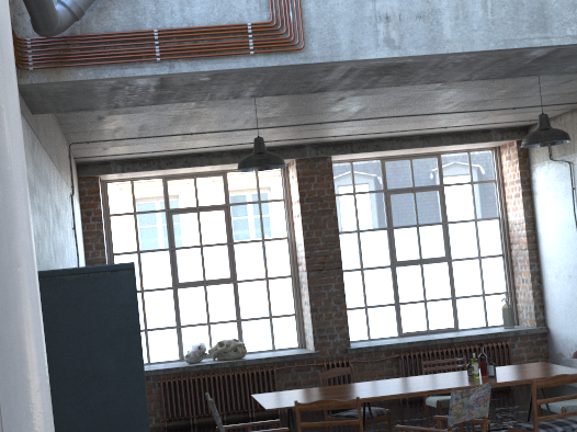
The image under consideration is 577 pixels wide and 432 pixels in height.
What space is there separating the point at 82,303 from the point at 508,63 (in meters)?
3.41

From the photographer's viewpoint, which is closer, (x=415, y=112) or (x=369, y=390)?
(x=369, y=390)

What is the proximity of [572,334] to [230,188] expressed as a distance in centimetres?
549

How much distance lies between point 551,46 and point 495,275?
975cm

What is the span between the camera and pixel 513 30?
6288mm

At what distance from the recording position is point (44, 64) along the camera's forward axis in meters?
5.78

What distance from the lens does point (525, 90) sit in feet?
37.3

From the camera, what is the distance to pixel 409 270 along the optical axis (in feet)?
50.9

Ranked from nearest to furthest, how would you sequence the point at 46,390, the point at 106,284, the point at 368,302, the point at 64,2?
1. the point at 46,390
2. the point at 106,284
3. the point at 64,2
4. the point at 368,302

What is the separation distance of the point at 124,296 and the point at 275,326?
996cm

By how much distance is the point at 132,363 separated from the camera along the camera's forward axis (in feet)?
17.2

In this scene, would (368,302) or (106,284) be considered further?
(368,302)

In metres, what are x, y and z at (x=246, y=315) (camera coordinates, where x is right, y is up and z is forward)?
(-0.66, -1.54, 15.05)

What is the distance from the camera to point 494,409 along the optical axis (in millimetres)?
12923

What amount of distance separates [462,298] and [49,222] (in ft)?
30.8

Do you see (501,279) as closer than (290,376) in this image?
No

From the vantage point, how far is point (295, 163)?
14534mm

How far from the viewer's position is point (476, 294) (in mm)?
15684

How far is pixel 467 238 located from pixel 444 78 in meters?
8.86

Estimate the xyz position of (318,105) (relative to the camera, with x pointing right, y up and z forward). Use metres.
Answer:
(0.33, 1.22, 10.87)

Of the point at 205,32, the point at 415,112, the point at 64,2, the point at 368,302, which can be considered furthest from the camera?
the point at 368,302

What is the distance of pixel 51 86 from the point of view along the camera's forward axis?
5893mm

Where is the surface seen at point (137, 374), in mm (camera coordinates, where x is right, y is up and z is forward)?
(-820, -862, 5242)
